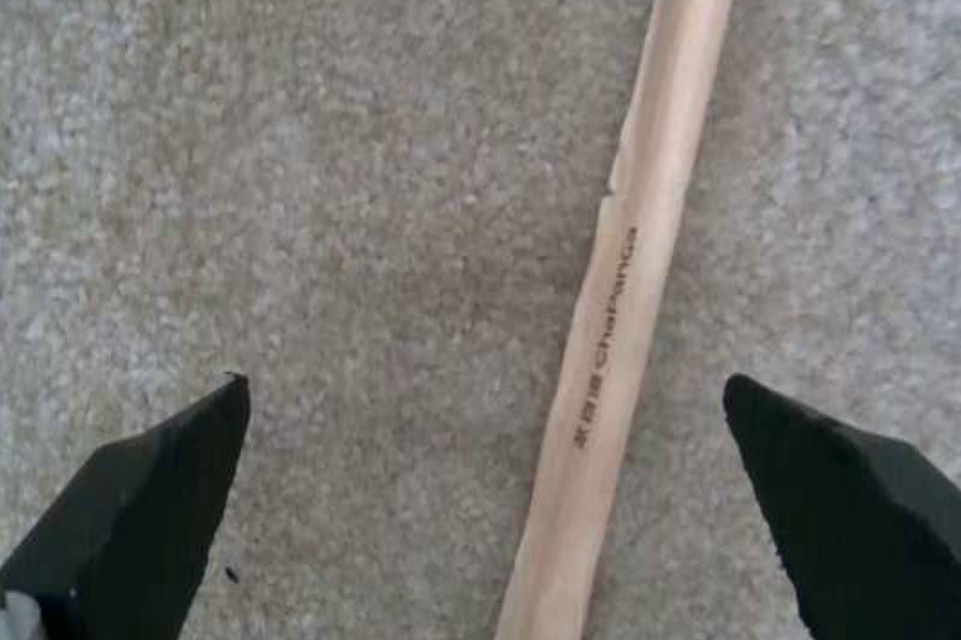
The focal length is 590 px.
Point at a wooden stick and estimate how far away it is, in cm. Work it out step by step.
Position in the image: (587, 375)
Endpoints: (562, 363), (642, 382)
Size in pixels = sqrt((642 - 562)^2 + (382 - 363)^2) = 82 px
Actual size: about 1.8 cm
Depth = focal length * actual size / size in pixels = 590 * 1.8 / 82 = 13.0 cm
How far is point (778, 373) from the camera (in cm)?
13.7
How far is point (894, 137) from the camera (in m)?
0.132
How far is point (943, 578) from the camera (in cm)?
7.4
